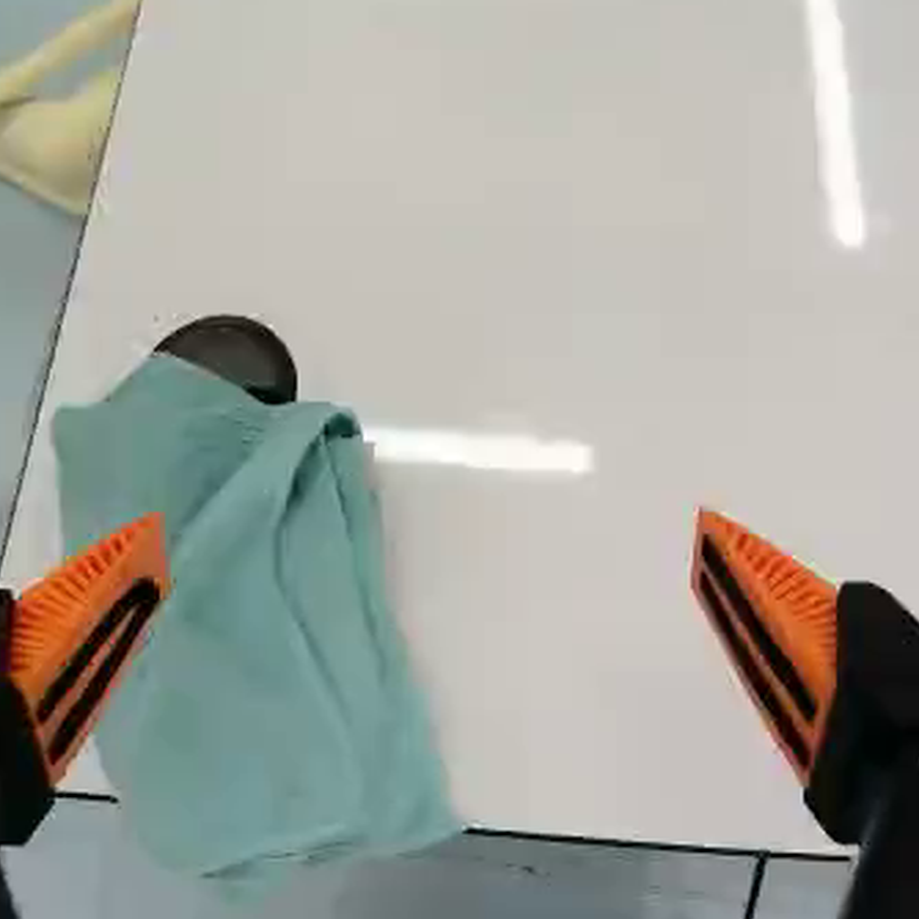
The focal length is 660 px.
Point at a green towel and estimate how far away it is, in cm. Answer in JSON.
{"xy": [262, 647], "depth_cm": 25.9}
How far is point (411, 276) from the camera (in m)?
0.340
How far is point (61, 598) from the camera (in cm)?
13.8
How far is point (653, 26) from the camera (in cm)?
38.4
